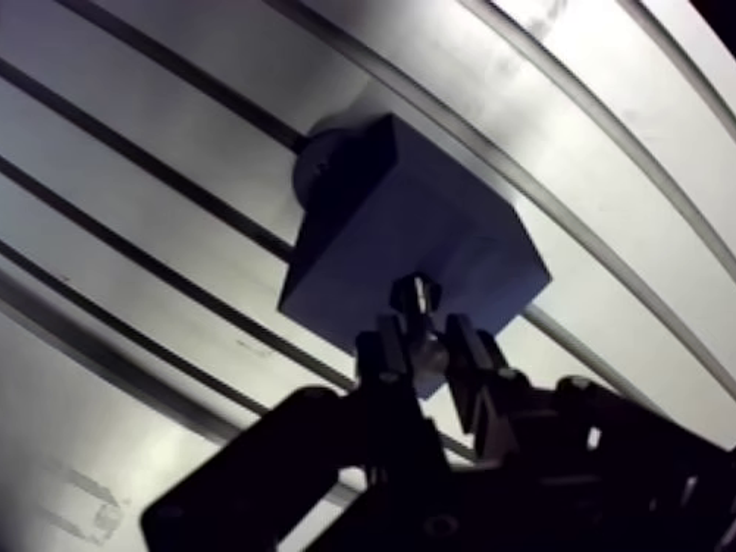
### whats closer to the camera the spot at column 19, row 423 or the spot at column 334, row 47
spot at column 334, row 47

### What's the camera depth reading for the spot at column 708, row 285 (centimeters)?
28.4

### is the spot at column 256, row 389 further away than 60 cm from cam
No.

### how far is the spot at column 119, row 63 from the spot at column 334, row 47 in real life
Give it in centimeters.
10.0

